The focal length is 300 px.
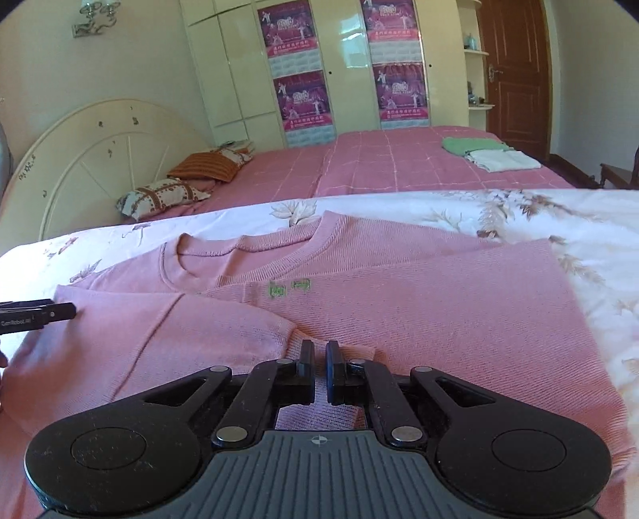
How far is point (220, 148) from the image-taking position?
1.555 meters

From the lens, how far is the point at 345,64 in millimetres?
1739

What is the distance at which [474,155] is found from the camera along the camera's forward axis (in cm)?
103.4

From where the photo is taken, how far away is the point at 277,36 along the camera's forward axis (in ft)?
5.302

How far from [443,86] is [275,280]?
7.530 ft

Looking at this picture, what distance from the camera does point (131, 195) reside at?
111.2 cm

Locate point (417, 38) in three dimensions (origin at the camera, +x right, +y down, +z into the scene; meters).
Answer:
(0.692, -1.702, 1.545)

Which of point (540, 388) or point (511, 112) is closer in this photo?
point (540, 388)

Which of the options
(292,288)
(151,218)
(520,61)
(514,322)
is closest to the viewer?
(514,322)

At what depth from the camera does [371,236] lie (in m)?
0.250

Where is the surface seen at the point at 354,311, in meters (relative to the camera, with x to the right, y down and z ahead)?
(0.021, 0.022, 0.190)

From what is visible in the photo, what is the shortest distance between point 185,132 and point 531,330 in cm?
210.0

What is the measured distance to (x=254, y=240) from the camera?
280mm

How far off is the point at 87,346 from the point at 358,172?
3.361 ft

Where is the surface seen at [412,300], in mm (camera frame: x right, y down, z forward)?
(60, 15, 188)

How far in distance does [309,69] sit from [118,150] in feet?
4.680

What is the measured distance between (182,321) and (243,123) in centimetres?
226.9

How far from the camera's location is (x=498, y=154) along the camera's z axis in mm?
1016

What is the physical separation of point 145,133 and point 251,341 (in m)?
1.677

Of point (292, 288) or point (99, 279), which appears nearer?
point (292, 288)

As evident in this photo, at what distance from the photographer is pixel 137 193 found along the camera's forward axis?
110.6cm

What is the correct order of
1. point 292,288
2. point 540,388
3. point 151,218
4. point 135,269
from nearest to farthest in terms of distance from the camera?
point 540,388, point 292,288, point 135,269, point 151,218
